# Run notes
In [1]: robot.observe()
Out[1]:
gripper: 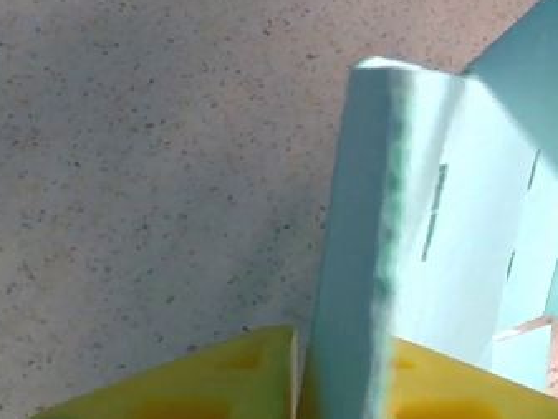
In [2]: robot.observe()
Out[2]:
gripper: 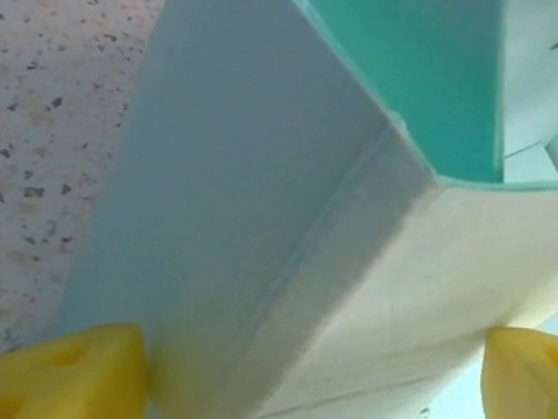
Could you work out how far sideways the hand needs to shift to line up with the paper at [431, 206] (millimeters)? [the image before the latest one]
right 22mm

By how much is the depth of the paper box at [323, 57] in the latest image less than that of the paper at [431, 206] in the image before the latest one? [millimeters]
61mm

